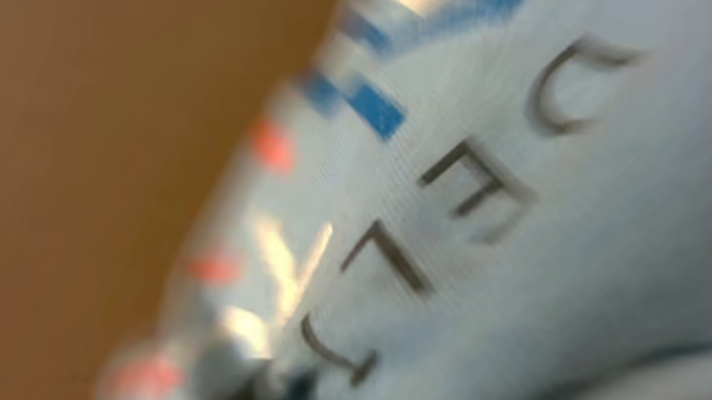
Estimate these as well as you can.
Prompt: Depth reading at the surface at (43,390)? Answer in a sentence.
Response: Along the camera's viewing axis, the surface at (43,390) is 33.8 cm out.

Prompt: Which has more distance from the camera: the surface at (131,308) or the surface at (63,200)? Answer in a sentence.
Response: From the camera's viewpoint, the farther of the surface at (63,200) and the surface at (131,308) is the surface at (131,308).

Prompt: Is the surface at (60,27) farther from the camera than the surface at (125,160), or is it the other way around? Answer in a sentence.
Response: In terms of distance to the camera, between the surface at (60,27) and the surface at (125,160) the larger belongs to the surface at (125,160).

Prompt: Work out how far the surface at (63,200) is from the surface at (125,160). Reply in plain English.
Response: Straight-line distance, the surface at (63,200) to the surface at (125,160): 4.2 cm.

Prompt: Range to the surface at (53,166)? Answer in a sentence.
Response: Seen from the camera, the surface at (53,166) lies at a depth of 25.6 cm.

